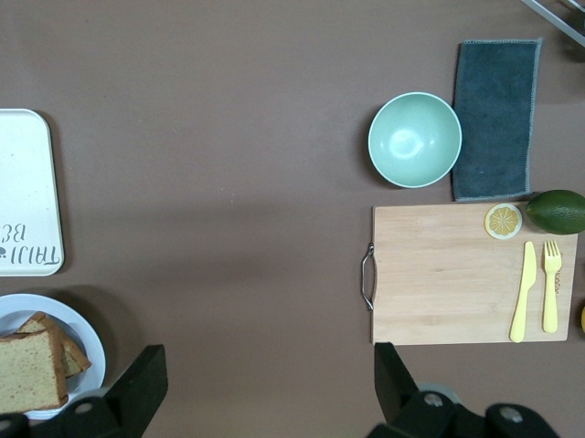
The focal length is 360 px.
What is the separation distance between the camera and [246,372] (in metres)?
0.612

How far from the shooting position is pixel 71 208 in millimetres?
567

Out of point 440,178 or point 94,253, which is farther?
point 94,253

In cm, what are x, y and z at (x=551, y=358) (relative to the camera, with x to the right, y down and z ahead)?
(44.2, 23.7, 60.3)

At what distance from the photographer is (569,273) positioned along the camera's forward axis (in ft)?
1.886

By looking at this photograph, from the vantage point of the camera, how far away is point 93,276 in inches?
23.04

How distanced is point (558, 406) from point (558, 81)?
55.0 centimetres

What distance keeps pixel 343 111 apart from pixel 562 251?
16.59 inches

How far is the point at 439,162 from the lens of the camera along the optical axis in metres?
0.522

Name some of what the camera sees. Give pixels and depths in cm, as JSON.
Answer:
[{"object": "cutting board", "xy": [462, 275], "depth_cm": 57.4}]

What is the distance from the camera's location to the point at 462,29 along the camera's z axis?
524mm

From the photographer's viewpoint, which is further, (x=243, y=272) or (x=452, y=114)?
(x=243, y=272)

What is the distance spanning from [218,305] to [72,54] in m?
0.450

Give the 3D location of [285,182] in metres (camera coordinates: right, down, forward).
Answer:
(-0.014, -0.059, 0.560)

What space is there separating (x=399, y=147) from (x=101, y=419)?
524 millimetres

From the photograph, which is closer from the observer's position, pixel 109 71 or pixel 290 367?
pixel 109 71

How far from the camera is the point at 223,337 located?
60.2 cm

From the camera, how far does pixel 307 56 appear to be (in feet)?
1.737
